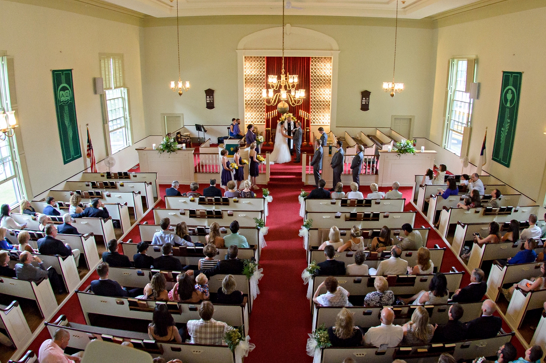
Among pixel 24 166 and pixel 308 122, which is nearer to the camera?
pixel 24 166

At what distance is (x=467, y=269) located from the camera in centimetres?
685

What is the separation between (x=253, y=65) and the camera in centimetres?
1428

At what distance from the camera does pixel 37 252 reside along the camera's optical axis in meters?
6.38

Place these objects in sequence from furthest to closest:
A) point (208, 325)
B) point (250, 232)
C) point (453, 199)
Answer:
point (453, 199), point (250, 232), point (208, 325)

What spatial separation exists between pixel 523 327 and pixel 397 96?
1011 centimetres

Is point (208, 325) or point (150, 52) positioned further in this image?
point (150, 52)

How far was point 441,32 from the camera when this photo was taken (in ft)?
42.4

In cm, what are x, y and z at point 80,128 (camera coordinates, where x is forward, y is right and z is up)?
(1050, -508, 141)

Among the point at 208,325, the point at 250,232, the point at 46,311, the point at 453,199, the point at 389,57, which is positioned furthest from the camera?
the point at 389,57

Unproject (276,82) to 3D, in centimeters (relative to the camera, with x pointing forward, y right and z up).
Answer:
(880, 9, 227)

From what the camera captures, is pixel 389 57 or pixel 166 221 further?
pixel 389 57

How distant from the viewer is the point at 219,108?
14.6 m

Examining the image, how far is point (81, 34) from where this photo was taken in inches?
409

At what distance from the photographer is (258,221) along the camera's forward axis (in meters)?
7.08

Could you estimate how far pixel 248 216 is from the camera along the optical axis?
7.45 meters

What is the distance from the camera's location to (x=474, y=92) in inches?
417

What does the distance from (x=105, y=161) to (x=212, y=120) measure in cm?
444

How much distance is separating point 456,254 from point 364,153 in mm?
4252

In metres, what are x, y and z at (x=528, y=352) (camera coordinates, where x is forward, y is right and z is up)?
(4.08, 2.61, -1.74)

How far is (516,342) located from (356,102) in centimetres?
1027

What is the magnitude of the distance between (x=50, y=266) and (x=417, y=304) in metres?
5.40

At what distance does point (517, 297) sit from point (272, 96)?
6.23m
